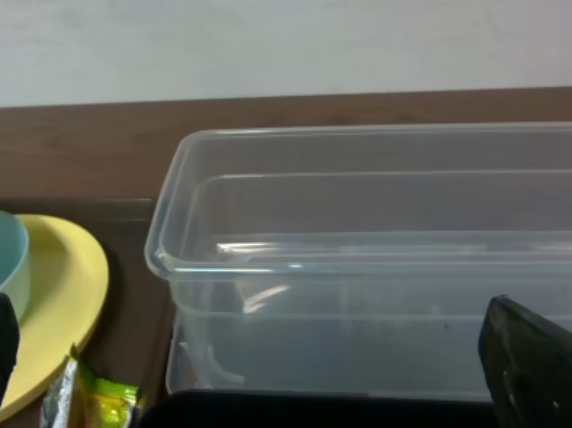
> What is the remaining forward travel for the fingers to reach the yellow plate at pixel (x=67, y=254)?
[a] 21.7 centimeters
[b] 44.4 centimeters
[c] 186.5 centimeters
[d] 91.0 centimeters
[a]
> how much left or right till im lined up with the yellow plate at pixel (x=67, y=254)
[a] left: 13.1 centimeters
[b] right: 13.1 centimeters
[a]
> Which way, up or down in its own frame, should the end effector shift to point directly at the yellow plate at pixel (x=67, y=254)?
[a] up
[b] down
[b]
